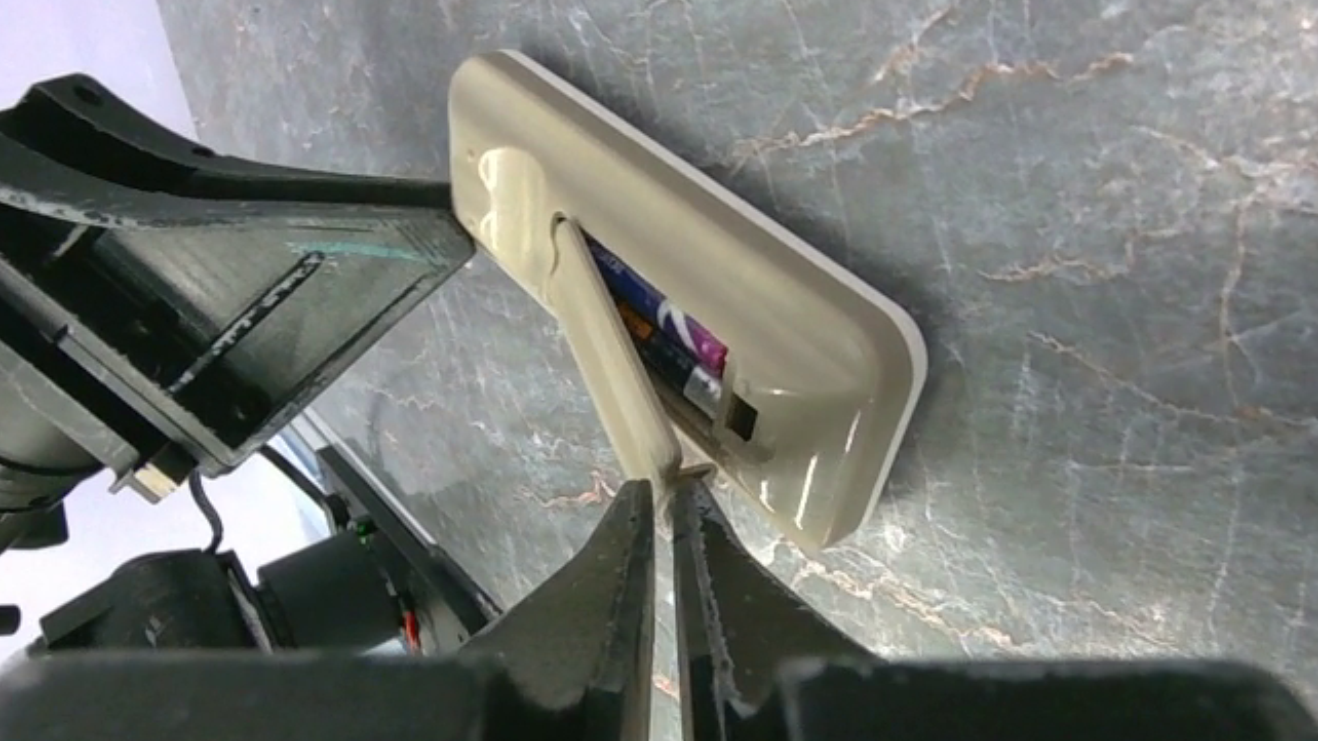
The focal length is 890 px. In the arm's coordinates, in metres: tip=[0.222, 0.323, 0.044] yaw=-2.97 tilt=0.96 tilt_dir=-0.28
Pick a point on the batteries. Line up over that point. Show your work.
Batteries: at (680, 339)
Spot straight below the gripper: (736, 462)
Offset right in the image ≈ -0.019 m
Offset up in the image ≈ 0.017 m
Image right, in the arm's axes = (cos(yaw), sin(yaw)) = (cos(-2.97), sin(-2.97)) = (-0.985, -0.171)
Image up, in the arm's axes = (-sin(yaw), cos(yaw)) = (0.171, -0.985)
Move = offset right × image right + offset up × image up = -0.019 × (-0.985, -0.171) + 0.017 × (0.171, -0.985) = (0.022, -0.013) m
Target = tip + move = (0.222, 0.323) + (0.022, -0.013) = (0.244, 0.310) m
Distance to move = √(0.022² + (-0.013)²) = 0.026 m
Lined up to begin with (within 0.02 m)? 0.026 ≥ 0.02, so no
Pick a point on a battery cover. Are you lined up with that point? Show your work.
Battery cover: at (608, 343)
Spot straight below the gripper: (736, 462)
Offset right in the image ≈ -0.026 m
Offset up in the image ≈ 0.017 m
Image right, in the arm's axes = (cos(yaw), sin(yaw)) = (cos(-2.97), sin(-2.97)) = (-0.985, -0.171)
Image up, in the arm's axes = (-sin(yaw), cos(yaw)) = (0.171, -0.985)
Move = offset right × image right + offset up × image up = -0.026 × (-0.985, -0.171) + 0.017 × (0.171, -0.985) = (0.029, -0.012) m
Target = tip + move = (0.222, 0.323) + (0.029, -0.012) = (0.251, 0.311) m
Distance to move = √(0.029² + (-0.012)²) = 0.031 m
Lined up (within 0.02 m)? 0.031 ≥ 0.02, so no
